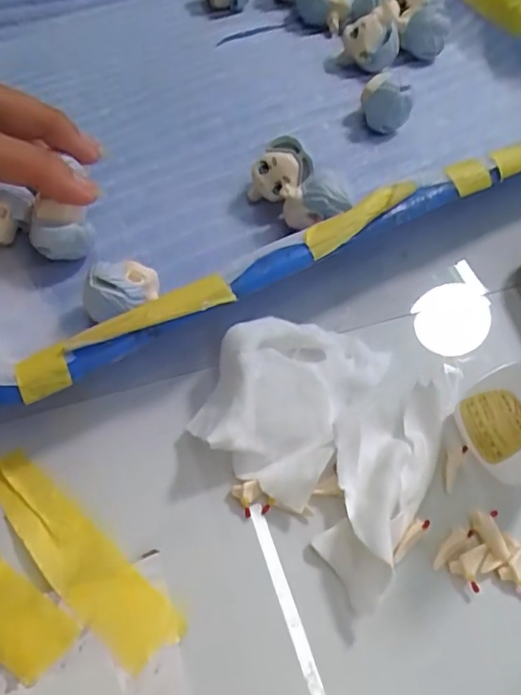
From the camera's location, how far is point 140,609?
154 millimetres

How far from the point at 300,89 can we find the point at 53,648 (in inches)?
10.24

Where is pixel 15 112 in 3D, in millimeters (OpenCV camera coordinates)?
(-92, -87, 199)

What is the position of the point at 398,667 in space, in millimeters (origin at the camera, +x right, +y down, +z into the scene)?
(40, 94, 157)

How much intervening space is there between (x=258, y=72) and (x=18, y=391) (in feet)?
0.69

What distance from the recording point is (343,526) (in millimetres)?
170

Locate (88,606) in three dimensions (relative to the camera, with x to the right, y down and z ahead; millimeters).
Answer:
(-50, 76, 152)

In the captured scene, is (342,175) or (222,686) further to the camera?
(342,175)

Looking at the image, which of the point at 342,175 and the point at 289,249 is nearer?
the point at 289,249

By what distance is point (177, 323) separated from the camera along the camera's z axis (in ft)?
0.57

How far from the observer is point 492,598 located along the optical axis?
168 millimetres

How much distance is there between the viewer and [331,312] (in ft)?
0.71

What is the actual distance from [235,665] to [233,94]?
24.8 centimetres

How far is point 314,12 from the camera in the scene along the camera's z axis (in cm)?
29.6

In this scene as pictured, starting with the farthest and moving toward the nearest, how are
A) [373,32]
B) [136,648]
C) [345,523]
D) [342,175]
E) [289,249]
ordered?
[373,32] > [342,175] > [289,249] > [345,523] > [136,648]

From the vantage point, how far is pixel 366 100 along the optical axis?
25.9cm

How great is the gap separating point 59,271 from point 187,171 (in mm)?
76

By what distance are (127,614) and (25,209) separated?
0.15m

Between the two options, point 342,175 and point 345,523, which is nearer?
point 345,523

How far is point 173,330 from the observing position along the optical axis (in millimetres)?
176

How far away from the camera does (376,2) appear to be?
29.3 cm

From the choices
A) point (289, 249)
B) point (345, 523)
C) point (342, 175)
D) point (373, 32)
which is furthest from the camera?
point (373, 32)
